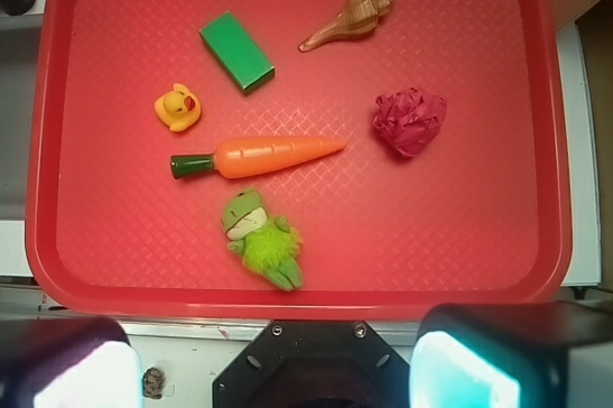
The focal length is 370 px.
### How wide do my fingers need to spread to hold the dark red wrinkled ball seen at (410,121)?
0.049 m, roughly.

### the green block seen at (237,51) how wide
About 0.032 m, judging by the image.

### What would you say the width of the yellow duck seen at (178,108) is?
Maybe 0.033 m.

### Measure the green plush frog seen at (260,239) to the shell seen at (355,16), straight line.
Around 0.188 m.

